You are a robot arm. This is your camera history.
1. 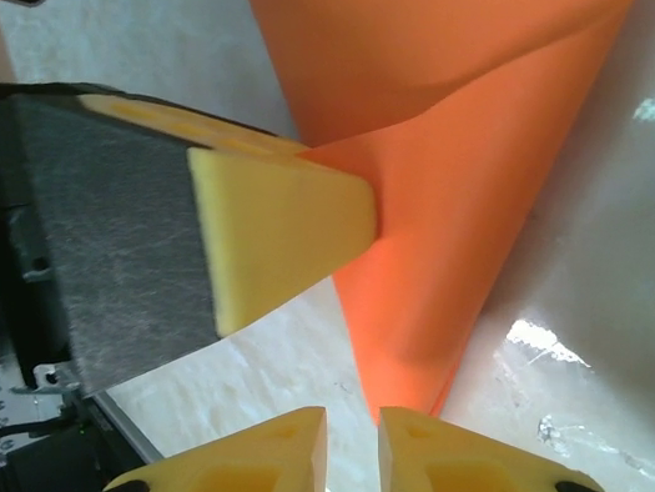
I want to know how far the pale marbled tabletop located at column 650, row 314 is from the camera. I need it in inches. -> 3.4
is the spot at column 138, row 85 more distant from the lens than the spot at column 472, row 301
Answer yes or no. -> yes
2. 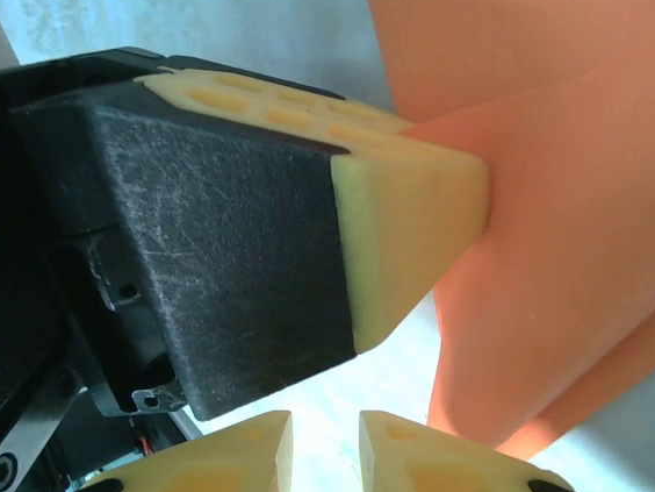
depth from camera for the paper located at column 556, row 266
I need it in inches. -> 3.3
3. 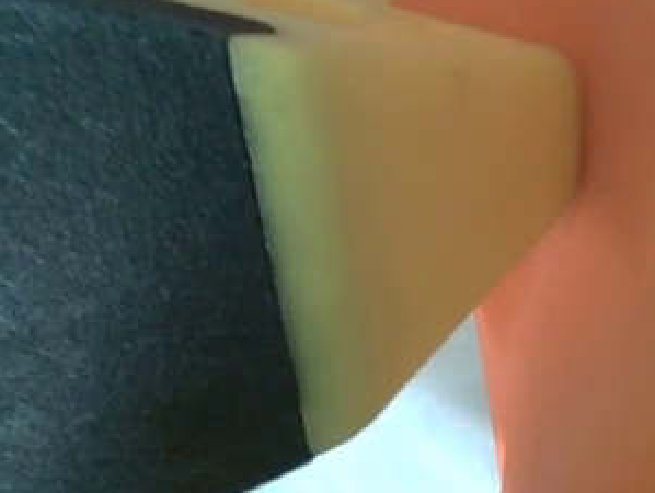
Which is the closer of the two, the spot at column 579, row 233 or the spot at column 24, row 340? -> spot at column 24, row 340
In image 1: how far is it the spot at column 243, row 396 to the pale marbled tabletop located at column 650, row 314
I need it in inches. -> 6.5
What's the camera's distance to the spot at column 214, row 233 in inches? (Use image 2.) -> 2.5
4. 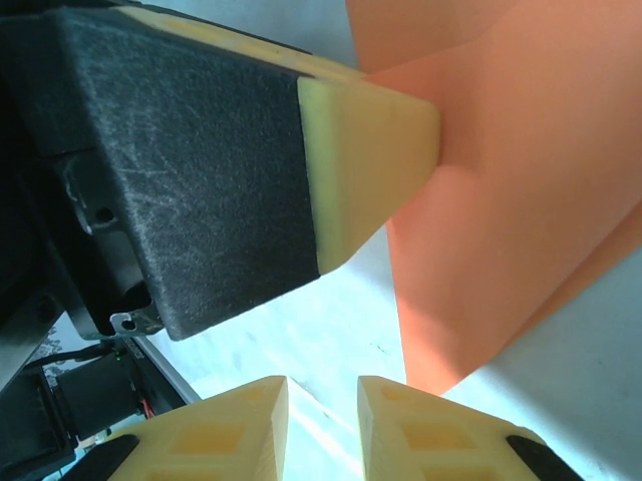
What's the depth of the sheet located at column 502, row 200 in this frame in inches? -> 3.3
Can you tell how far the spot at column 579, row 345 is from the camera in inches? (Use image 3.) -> 3.7
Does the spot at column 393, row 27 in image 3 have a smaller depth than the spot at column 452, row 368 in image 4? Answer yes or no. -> yes
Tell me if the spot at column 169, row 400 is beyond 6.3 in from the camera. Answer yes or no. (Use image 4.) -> yes
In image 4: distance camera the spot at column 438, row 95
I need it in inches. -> 3.5
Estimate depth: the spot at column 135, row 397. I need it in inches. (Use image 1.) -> 12.8
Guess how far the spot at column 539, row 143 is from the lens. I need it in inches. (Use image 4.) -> 3.0
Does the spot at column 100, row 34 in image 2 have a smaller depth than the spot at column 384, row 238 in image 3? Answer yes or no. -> no
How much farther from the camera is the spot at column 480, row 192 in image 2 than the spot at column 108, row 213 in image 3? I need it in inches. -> 1.1
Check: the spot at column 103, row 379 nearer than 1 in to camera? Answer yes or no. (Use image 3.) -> no
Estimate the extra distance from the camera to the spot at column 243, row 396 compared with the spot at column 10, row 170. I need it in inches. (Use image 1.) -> 4.9
